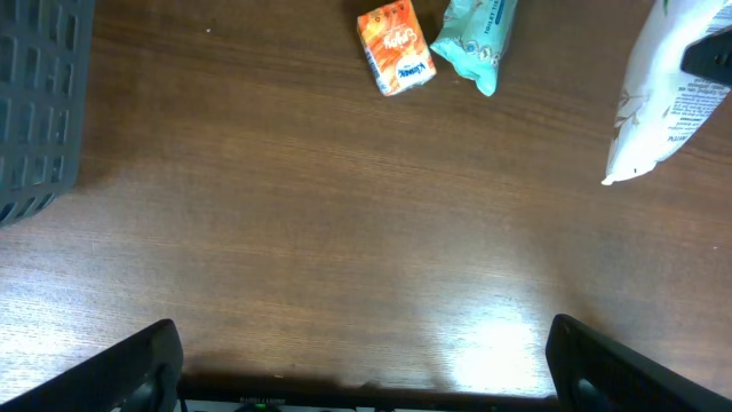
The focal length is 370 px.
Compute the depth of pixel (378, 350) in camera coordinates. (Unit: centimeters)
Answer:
About 40.8 cm
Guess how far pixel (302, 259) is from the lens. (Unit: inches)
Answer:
About 15.1 in
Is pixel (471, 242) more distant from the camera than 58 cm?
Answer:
No
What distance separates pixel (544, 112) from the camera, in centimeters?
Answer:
About 40.4 cm
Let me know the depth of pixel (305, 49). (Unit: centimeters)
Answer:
About 35.8 cm
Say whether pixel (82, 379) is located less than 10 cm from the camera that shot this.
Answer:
Yes
